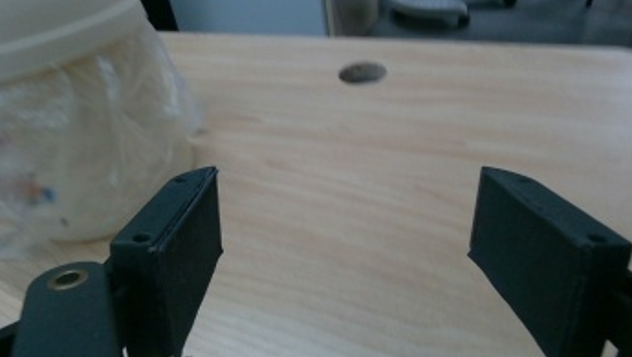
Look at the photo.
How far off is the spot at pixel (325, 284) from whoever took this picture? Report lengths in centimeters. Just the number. 22.1
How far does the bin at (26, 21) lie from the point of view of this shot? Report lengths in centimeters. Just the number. 18.7
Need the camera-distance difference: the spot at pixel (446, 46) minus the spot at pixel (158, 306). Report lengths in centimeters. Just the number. 35.8
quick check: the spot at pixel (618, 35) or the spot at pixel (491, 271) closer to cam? spot at pixel (491, 271)
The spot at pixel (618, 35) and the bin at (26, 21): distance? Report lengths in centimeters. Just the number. 197.9
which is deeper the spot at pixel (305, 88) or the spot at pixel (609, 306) spot at pixel (305, 88)
